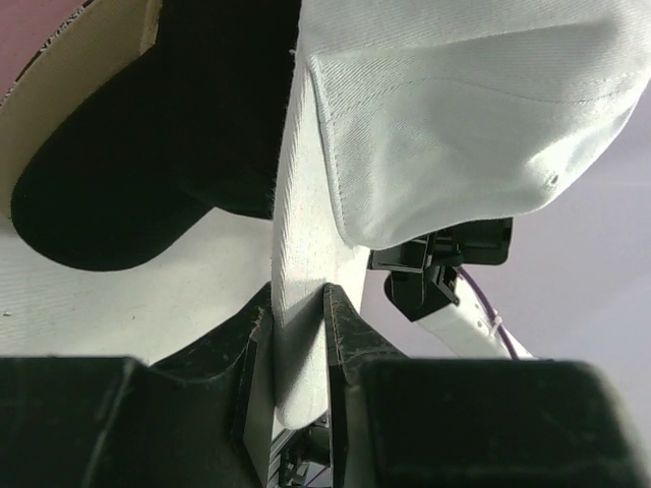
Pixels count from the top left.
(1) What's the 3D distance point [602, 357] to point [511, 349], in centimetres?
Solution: 51.1 centimetres
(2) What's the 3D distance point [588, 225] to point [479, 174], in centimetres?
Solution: 84.2 centimetres
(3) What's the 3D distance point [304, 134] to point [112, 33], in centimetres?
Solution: 13.5 centimetres
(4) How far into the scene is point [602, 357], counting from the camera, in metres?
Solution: 0.810 metres
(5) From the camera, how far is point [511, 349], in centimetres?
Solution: 46.2 centimetres
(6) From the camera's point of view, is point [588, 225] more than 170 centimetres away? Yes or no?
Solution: no
